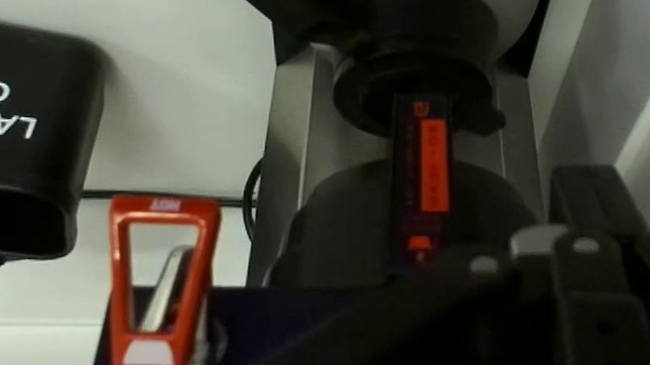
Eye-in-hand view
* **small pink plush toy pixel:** no small pink plush toy in this image
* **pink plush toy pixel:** not found
* **the red tap handle camera depth (millimeters):** 200
